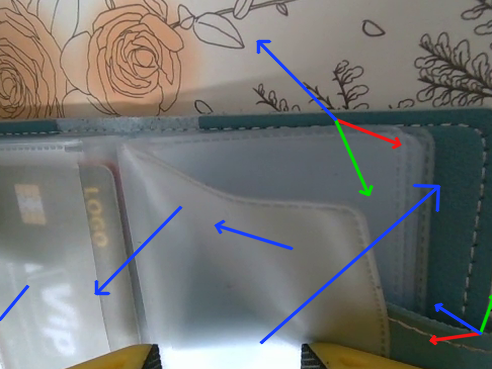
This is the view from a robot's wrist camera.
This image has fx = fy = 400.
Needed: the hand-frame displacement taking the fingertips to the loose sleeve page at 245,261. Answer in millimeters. Right 2 millimetres, up 27 millimetres and forward 1 millimetre.
